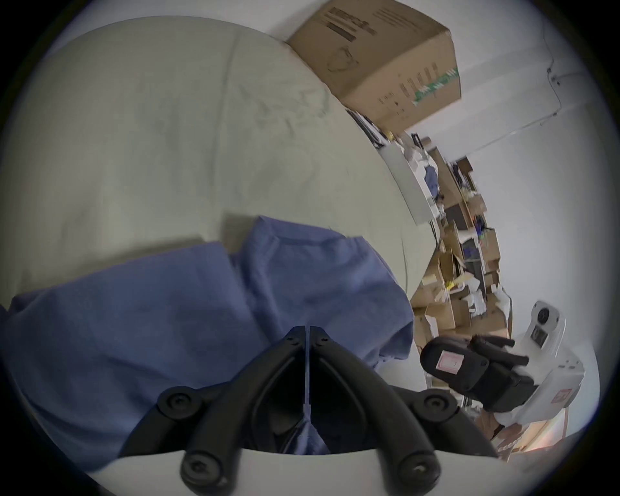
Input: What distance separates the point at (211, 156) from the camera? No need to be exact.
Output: 14 centimeters.
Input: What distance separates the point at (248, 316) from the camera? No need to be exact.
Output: 12 centimeters.
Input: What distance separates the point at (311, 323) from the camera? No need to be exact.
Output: 14 centimeters.
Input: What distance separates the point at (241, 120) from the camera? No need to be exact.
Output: 18 centimeters.
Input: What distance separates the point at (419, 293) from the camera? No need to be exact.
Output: 111 centimeters.
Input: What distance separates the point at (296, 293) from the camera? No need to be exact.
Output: 15 centimeters.
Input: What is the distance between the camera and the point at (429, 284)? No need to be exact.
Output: 104 centimeters.
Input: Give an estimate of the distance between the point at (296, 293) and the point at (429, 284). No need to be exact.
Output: 121 centimeters.
